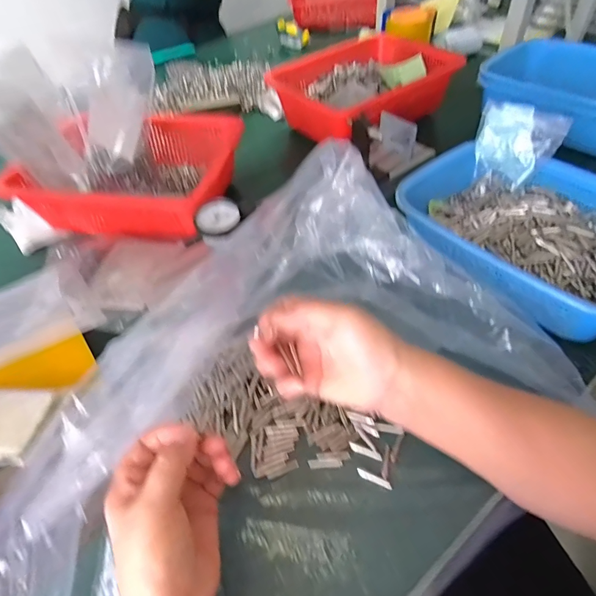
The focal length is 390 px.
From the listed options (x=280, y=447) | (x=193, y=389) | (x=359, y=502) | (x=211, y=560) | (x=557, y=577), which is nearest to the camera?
(x=211, y=560)

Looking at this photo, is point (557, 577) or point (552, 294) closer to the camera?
point (552, 294)

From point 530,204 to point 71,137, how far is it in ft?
2.200

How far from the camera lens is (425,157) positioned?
0.621 meters

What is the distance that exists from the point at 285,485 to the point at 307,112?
55.7 cm

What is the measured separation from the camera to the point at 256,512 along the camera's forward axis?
327mm

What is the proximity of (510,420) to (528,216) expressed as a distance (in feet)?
0.931

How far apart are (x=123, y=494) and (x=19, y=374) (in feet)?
0.771

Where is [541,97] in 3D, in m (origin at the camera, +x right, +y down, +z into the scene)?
(0.373, -0.306, 0.597)

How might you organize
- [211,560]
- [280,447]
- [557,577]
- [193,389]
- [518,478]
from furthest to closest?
[557,577]
[193,389]
[280,447]
[518,478]
[211,560]

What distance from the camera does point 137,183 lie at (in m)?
0.572

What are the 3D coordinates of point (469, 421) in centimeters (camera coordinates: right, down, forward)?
(12.6, 9.0, 28.7)

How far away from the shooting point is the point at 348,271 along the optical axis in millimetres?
379

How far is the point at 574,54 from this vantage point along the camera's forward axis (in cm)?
69.9

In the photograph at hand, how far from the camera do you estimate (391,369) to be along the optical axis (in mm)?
290

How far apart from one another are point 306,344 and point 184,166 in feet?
1.478

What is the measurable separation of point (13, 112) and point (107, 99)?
124 millimetres

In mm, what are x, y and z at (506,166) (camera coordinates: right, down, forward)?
(272, -172, 511)

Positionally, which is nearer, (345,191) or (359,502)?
(359,502)

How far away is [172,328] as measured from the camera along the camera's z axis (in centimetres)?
40.8

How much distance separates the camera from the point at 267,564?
304 millimetres

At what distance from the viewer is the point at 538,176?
0.506 meters

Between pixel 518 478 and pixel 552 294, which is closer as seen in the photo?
pixel 518 478
